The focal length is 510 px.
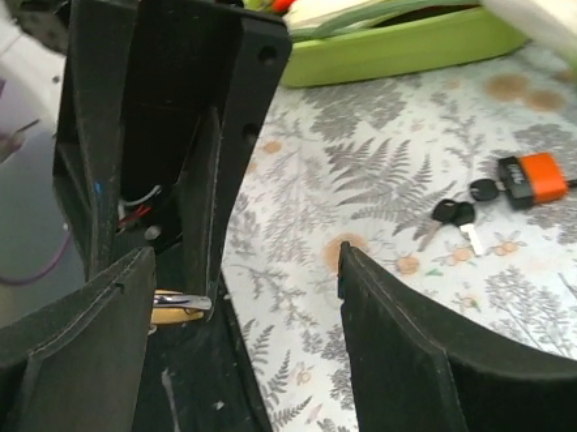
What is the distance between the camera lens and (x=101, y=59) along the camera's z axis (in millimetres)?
178

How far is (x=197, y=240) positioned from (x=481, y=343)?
0.477 feet

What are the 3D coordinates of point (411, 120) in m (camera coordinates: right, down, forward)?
(0.127, -0.099, 0.537)

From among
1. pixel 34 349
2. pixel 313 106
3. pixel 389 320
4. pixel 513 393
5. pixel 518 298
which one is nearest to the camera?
pixel 513 393

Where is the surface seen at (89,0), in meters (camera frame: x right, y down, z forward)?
(-0.068, -0.074, 0.167)

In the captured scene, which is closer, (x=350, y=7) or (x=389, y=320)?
(x=389, y=320)

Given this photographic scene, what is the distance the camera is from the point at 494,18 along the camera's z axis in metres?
0.486

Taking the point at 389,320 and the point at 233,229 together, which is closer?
the point at 389,320

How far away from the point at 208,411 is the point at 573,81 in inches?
17.71

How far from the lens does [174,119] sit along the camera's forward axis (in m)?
0.226

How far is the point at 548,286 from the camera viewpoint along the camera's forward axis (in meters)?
0.396

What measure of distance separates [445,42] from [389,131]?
0.104 meters

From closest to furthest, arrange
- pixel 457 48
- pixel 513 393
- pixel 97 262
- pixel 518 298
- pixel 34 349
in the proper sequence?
pixel 513 393, pixel 34 349, pixel 97 262, pixel 518 298, pixel 457 48

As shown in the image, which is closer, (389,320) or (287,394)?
(389,320)

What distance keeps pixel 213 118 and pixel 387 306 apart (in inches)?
5.28

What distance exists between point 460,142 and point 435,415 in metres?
0.461

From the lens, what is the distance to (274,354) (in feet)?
1.433

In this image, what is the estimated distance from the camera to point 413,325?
0.091m

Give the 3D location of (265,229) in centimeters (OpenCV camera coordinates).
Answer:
(-2.4, 1.3, 52.0)

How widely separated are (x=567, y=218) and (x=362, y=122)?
0.224m

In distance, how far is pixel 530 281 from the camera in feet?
1.319

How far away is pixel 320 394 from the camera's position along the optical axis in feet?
1.327

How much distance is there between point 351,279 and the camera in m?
0.132
